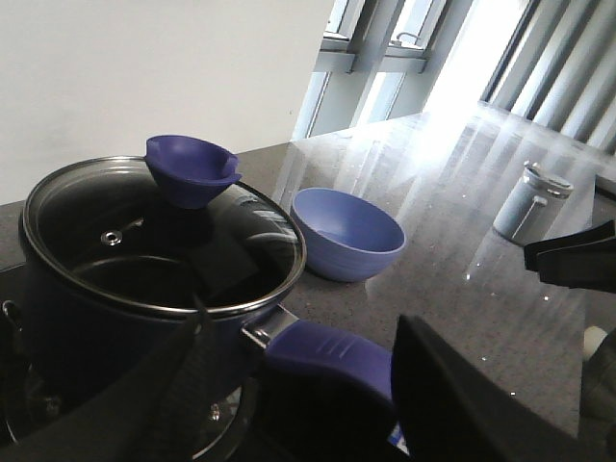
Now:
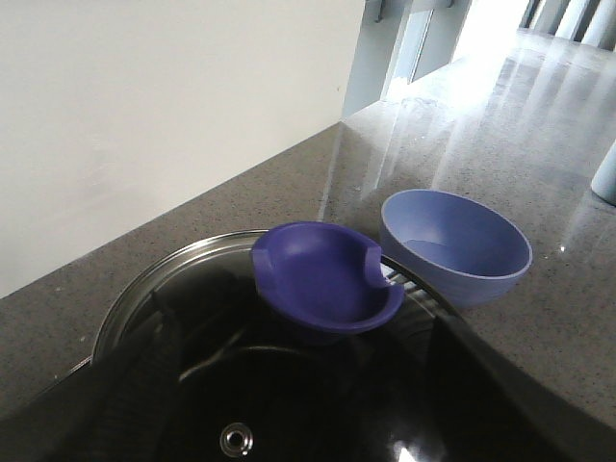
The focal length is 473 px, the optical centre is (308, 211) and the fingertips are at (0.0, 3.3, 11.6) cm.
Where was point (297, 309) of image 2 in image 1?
[170, 170]
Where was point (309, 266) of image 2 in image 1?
[188, 161]
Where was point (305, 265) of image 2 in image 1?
[184, 159]
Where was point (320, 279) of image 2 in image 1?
[191, 168]
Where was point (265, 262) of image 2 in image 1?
[155, 146]
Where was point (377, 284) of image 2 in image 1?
[224, 171]
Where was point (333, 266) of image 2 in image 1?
[203, 164]
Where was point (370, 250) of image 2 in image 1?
[230, 159]
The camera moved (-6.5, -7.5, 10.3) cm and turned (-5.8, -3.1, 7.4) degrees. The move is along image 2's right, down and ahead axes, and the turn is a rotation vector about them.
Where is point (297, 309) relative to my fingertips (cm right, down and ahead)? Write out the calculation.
In image 1: (170, 170)
Lens distortion: small
Corrected for the turn = (170, 170) rotated by (5.8, 3.1, -7.4) degrees = (189, 139)
Parallax in y = 139 - 309 = -170 px
Pixels from centre = 139 - 211 = -72 px
Depth = (focal length · move down - pixels from centre · move ahead) / parallax = (473 · (-7.5) - (-72) · 10.3) / (-170) = (-3547.5 - (-741.6)) / (-170) = -2805.9 / (-170) = 16.5 cm
Right of the camera = (x - centre x) · depth / focal length = (297 - 308) · 16.5 / 473 = -0.4 cm
Down from the camera = (y - centre y) · depth / focal length = (309 - 211) · 16.5 / 473 = 3.4 cm
From the fingertips = (right, down, depth) - fingertips = (-0.4, 3.4, 16.5) - (0.0, 3.3, 11.6) = (-0.4, 0.1, 4.9) cm
Is that point where the fingertips would close? no
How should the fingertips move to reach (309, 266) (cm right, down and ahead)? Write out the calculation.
In image 1: (188, 161)
Lens distortion: small
Corrected for the turn = (188, 161) rotated by (5.8, 3.1, -7.4) degrees = (205, 127)
Parallax in y = 127 - 266 = -139 px
Pixels from centre = 127 - 211 = -84 px
Depth = (focal length · move down - pixels from centre · move ahead) / parallax = (473 · (-7.5) - (-84) · 10.3) / (-139) = (-3547.5 - (-865.2)) / (-139) = -2682.3 / (-139) = 19.3 cm
Right of the camera = (x - centre x) · depth / focal length = (309 - 308) · 19.3 / 473 = 0.0 cm
Down from the camera = (y - centre y) · depth / focal length = (266 - 211) · 19.3 / 473 = 2.2 cm
From the fingertips = (right, down, depth) - fingertips = (0.0, 2.2, 19.3) - (0.0, 3.3, 11.6) = (0.0, -1.1, 7.7) cm
Is that point where the fingertips would close? no
